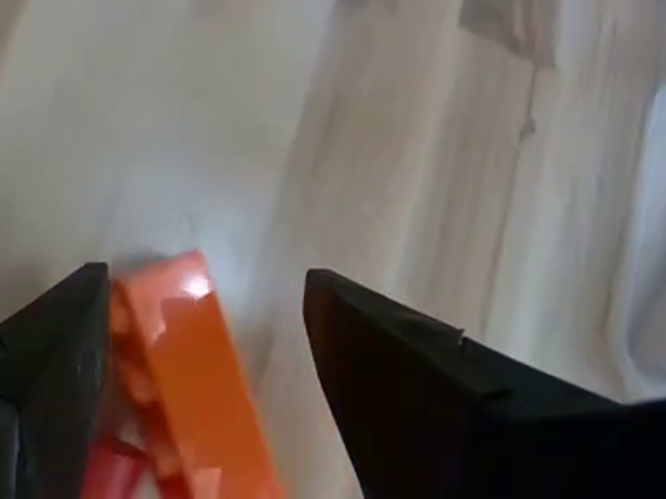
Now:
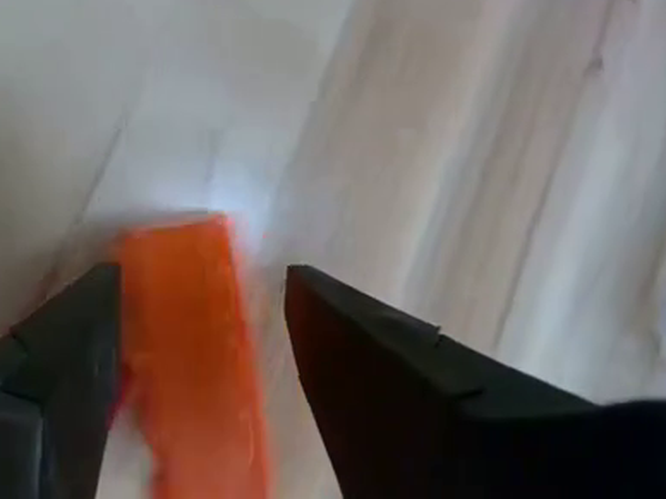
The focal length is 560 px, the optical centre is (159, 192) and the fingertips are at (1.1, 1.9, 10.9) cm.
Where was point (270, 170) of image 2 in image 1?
[247, 242]
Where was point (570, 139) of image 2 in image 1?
[515, 197]
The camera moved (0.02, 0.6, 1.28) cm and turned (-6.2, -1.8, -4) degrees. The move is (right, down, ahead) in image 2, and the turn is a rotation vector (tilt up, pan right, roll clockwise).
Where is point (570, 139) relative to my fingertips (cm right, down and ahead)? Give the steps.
In image 1: (515, 197)
Lens distortion: small
Corrected for the turn = (515, 197) rotated by (6.2, 1.8, 4) degrees = (542, 162)
Disparity in x = 542 - 570 = -28 px
Pixels from centre = 542 - 159 = 383 px
Depth = (focal length * move right - pixels from centre * move ahead) / disparity = (560 * 0.02 - 383 * 1.28) / (-28) = (11.2 - 490.24) / (-28) = -479.04 / (-28) = 17.1 cm
Right of the camera ≈ 12.7 cm
Down from the camera ≈ -1.6 cm
Offset = (right, down, depth) - fingertips = (12.7, -1.6, 17.1) - (1.1, 1.9, 10.9) = (11.6, -3.5, 6.2) cm
Between the fingers? no
